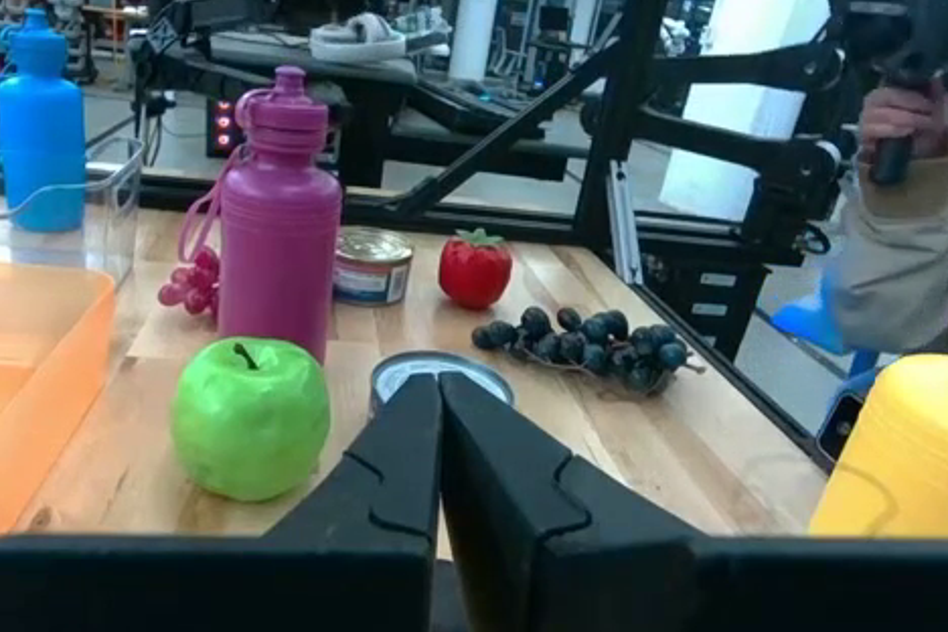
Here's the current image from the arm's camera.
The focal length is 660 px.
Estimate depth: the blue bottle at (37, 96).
19.4 in

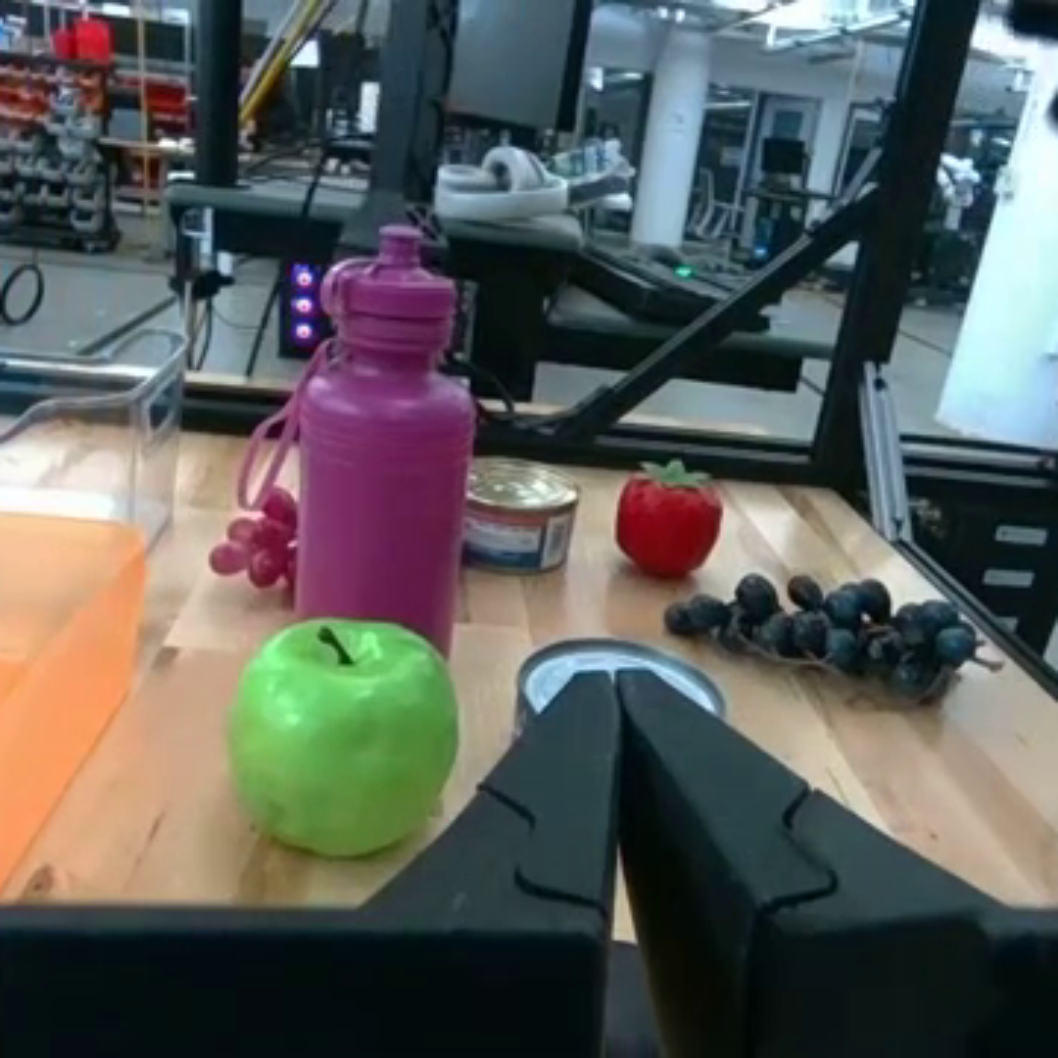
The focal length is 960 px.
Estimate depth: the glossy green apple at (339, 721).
11.8 in

